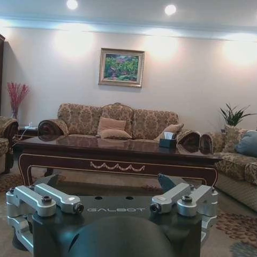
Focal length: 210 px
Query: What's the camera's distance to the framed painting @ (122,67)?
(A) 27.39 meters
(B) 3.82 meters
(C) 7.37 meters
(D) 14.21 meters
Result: (B) 3.82 meters
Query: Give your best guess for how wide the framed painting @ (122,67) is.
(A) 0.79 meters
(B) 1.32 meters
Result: (A) 0.79 meters
